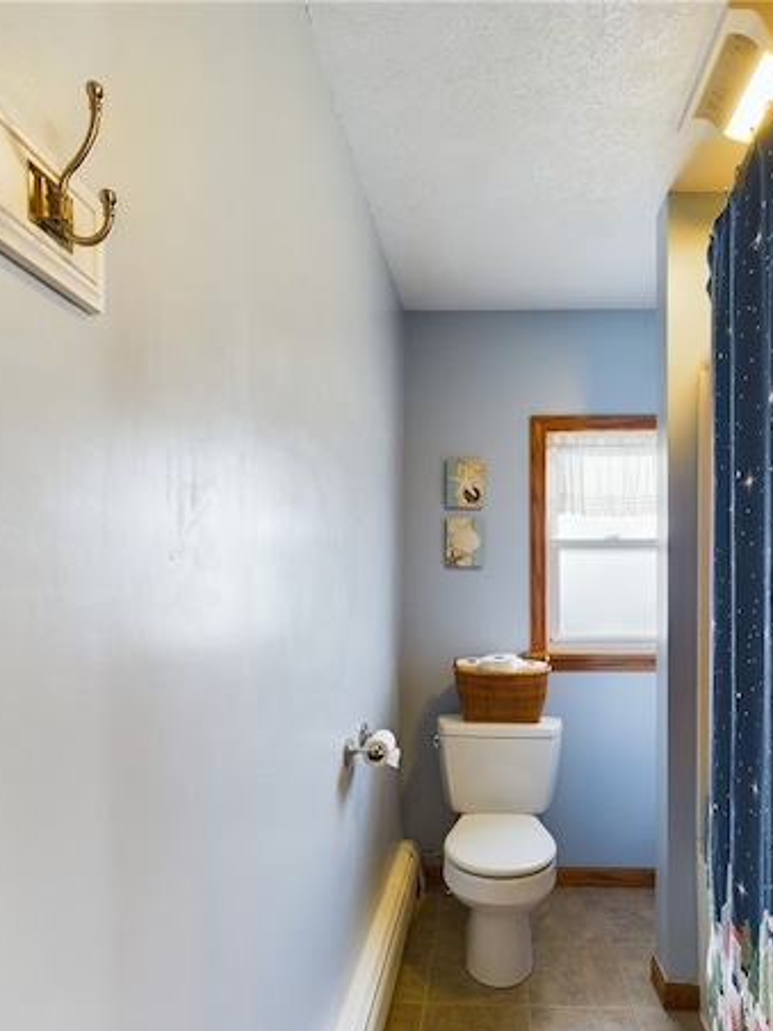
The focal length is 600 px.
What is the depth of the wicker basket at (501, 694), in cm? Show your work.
Edges: (455, 687), (548, 687)
True size ≈ 35.9 cm
Apparent size = 548 − 455 = 93 px
Distance from the camera = focal length × true size / apparent size = 600 × 35.9 / 93 = 231.6 cm
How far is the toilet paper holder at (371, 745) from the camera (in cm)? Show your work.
Edges: (343, 750), (400, 750)
True size ≈ 15.1 cm
Apparent size = 400 − 343 = 57 px
Distance from the camera = focal length × true size / apparent size = 600 × 15.1 / 57 = 158.9 cm
